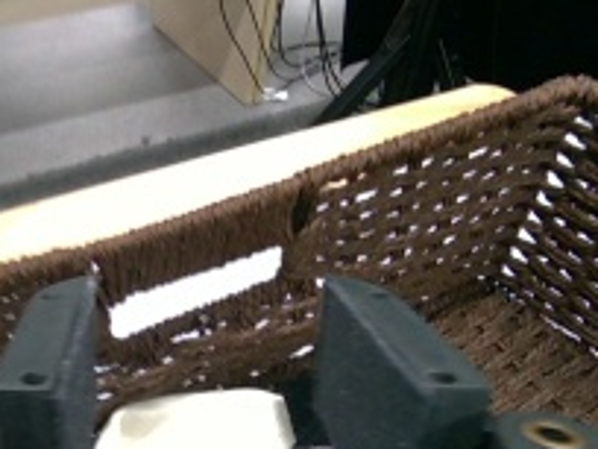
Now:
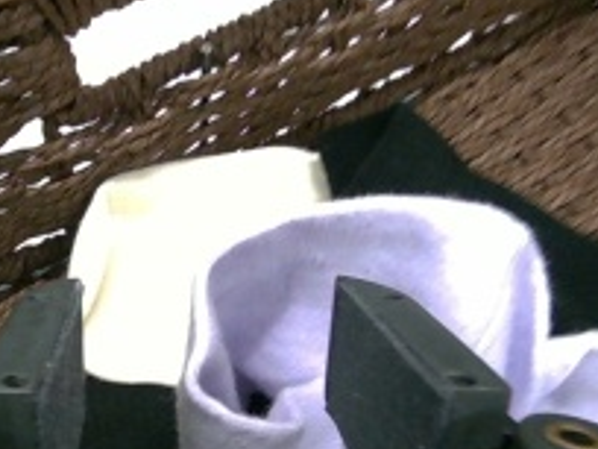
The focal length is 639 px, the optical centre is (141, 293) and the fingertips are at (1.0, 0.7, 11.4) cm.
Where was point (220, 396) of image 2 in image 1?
out of view
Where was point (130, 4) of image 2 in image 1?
[154, 289]
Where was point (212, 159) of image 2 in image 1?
[201, 395]
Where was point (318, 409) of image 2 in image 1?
out of view
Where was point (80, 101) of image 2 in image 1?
[110, 350]
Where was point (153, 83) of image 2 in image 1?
[163, 339]
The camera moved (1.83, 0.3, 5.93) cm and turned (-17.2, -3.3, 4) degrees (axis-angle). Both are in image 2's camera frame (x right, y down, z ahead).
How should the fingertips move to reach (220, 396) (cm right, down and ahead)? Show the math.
Same point in image 1: out of view, so can't triangulate
Depth by eye ≈ 11.9 cm
Right of the camera = (x - centre x) · depth / focal length = (220 - 141) · 11.9 / 639 = 1.5 cm
Down from the camera = (y - centre y) · depth / focal length = (396 - 293) · 11.9 / 639 = 1.9 cm
From the fingertips = (right, down, depth) - fingertips = (1.5, 1.9, 11.9) - (1.0, 0.7, 11.4) = (0.5, 1.2, 0.5) cm
Between the fingers? maybe
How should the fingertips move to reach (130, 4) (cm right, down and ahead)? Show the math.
Same point in image 1: (154, 289)
Lens distortion: small
Without the rotation = (154, 289) rotated by (17.2, 3.3, -4) degrees = (185, 88)
Shift in y = 88 - 4 = 84 px
Pixels from centre = 88 - 293 = -205 px
Depth = (focal length · move down - pixels from centre · move ahead) / shift = (639 · 0.3 - (-205) · 5.93) / 84 = (191.7 - (-1215.65)) / 84 = 1407.35 / 84 = 16.8 cm
Right of the camera = (x - centre x) · depth / focal length = (130 - 141) · 16.8 / 639 = -0.3 cm
Down from the camera = (y - centre y) · depth / focal length = (4 - 293) · 16.8 / 639 = -7.6 cm
From the fingertips = (right, down, depth) - fingertips = (-0.3, -7.6, 16.8) - (1.0, 0.7, 11.4) = (-1.3, -8.3, 5.4) cm
Between the fingers? no
